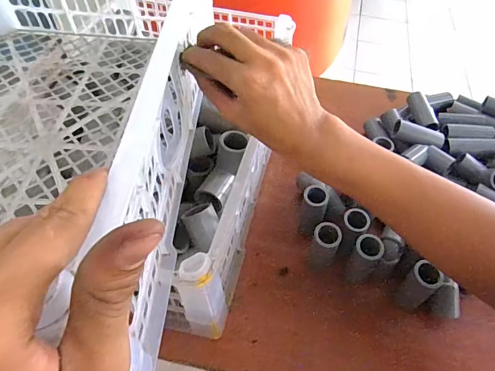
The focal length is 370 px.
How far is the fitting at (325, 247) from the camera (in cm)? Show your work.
Opposite edges: (329, 222), (319, 267)
Actual size ≈ 5.4 cm
Size in pixels = √((329 - 319)² + (267 - 222)²) = 46 px
Distance = focal length · actual size / size in pixels = 370 · 5.4 / 46 = 43.4 cm
